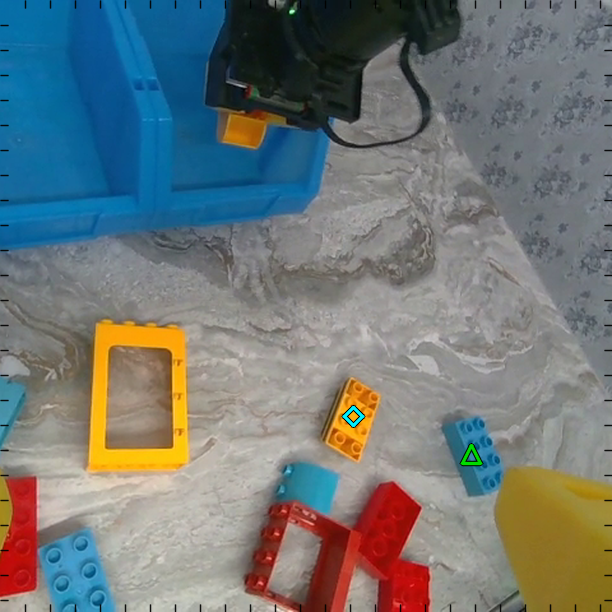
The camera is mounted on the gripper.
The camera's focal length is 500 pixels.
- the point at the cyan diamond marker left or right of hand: right
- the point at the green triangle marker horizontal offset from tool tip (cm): right 19
